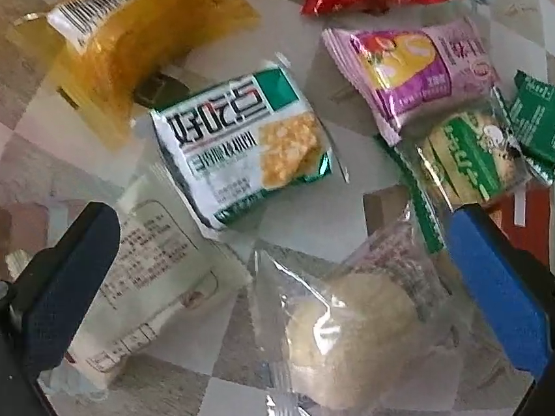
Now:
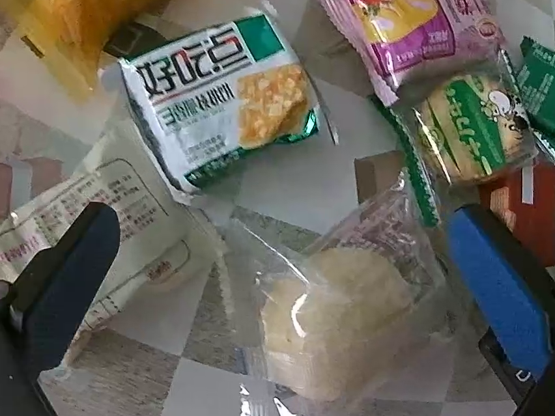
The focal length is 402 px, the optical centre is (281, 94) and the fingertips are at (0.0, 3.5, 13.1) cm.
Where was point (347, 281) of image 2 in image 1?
[361, 302]
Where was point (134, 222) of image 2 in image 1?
[168, 256]
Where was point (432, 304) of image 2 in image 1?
[437, 321]
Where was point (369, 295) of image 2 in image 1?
[381, 313]
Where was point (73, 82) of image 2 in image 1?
[107, 130]
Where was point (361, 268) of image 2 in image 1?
[372, 291]
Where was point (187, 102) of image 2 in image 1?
[215, 149]
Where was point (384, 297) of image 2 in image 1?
[394, 316]
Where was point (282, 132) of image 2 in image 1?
[299, 173]
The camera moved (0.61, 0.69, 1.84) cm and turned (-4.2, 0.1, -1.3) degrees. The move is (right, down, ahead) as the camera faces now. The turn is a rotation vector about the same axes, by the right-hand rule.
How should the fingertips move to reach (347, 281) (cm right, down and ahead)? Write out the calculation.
Match in image 1: (361, 302)
Lens distortion: too large to triangulate
Depth by eye ≈ 11.5 cm
Right of the camera ≈ 2.1 cm
Down from the camera ≈ 5.9 cm
From the fingertips = (right, down, depth) - fingertips = (2.1, 5.9, 11.5) - (0.0, 3.5, 13.1) = (2.1, 2.4, -1.6) cm
Between the fingers? no
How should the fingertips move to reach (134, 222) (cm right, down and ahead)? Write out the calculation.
Match in image 1: (168, 256)
Lens distortion: significant, but it mostly cancels in the depth
Corrected for the turn = (168, 256) rotated by (4.2, -0.1, 1.3) degrees = (167, 220)
Disparity in x = 167 - 134 = 33 px
Pixels from centre = 167 - 281 = -114 px
Depth = (focal length * move right - pixels from centre * move ahead) / disparity = (402 * 0.61 - (-114) * 1.84) / 33 = (245.22 - (-209.76)) / 33 = 454.98 / 33 = 13.8 cm
Right of the camera ≈ -5.5 cm
Down from the camera ≈ 4.8 cm
From the fingertips = (right, down, depth) - fingertips = (-5.5, 4.8, 13.8) - (0.0, 3.5, 13.1) = (-5.5, 1.3, 0.7) cm
Between the fingers? no
